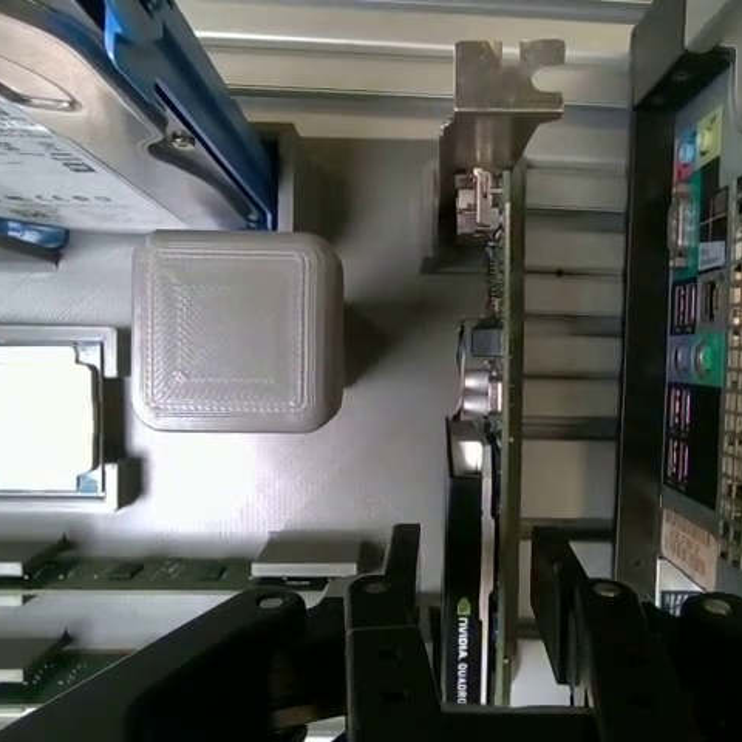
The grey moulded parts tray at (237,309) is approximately 3 centimetres in width.
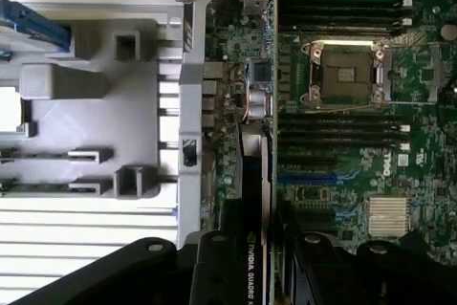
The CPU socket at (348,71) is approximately 8 centimetres in width.
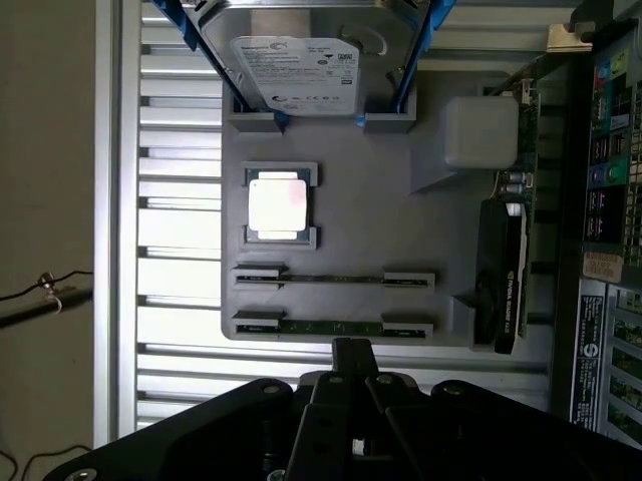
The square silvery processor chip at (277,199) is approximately 4 centimetres in width.
